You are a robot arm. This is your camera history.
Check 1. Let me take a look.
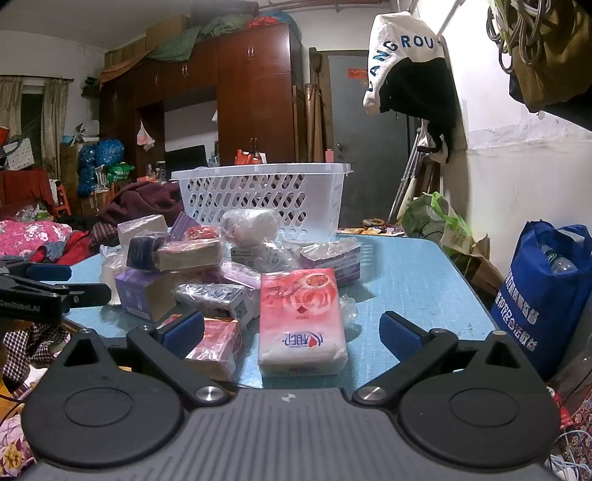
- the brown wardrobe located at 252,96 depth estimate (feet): 7.7
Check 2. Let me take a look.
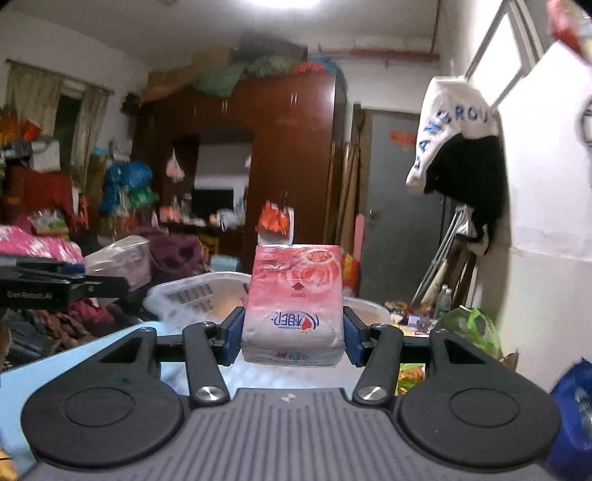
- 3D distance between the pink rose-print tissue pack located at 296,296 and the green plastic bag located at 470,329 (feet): 2.2
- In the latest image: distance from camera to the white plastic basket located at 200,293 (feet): 1.3
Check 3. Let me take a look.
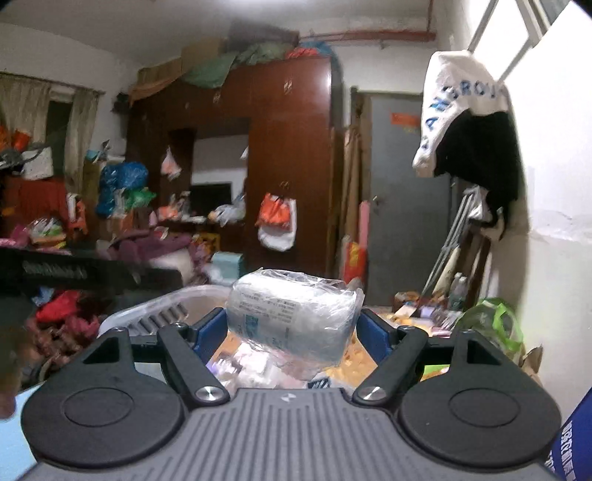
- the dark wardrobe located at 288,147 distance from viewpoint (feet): 7.6
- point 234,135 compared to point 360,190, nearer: point 360,190
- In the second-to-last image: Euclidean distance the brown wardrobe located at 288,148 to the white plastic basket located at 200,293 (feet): 7.5
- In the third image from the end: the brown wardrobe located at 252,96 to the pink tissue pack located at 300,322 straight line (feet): 8.8
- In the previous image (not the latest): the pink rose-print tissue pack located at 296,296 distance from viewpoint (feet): 0.4
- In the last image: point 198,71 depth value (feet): 8.1
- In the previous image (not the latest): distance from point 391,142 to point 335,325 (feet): 9.0
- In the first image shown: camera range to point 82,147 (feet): 8.6
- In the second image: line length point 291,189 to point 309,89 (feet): 3.3
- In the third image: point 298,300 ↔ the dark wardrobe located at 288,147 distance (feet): 7.8
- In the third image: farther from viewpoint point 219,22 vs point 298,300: point 219,22
